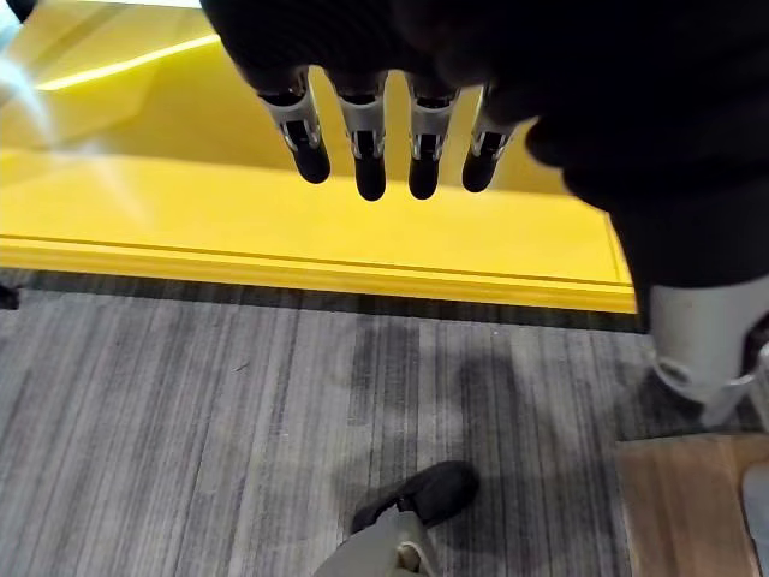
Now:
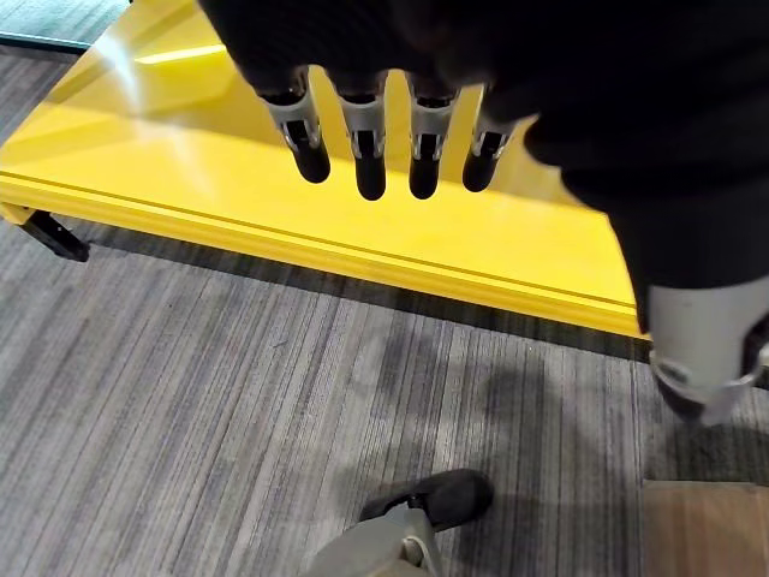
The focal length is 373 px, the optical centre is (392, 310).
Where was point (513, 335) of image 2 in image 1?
[477, 322]
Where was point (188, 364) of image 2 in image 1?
[147, 402]
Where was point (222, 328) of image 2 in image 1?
[178, 359]
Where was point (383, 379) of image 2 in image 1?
[356, 385]
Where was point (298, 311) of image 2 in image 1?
[258, 330]
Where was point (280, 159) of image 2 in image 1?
[213, 175]
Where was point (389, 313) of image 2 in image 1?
[353, 318]
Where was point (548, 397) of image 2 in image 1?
[518, 377]
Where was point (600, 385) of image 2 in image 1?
[564, 358]
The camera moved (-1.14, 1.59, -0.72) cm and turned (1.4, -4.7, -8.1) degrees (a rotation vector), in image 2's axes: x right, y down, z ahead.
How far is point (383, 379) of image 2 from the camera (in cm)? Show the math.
Same point in image 1: (356, 385)
Lens distortion: small
Corrected for the turn = (356, 385) rotated by (-1.4, 4.7, 8.1) degrees = (376, 390)
Disparity in y = 390 - 379 = 11 px
Pixels from centre = 390 - 310 = 80 px
Depth = (focal length * move down - pixels from centre * move ahead) / disparity = (373 * 1.59 - 80 * (-0.72)) / 11 = (593.07 - (-57.6)) / 11 = 650.67 / 11 = 59.2 cm
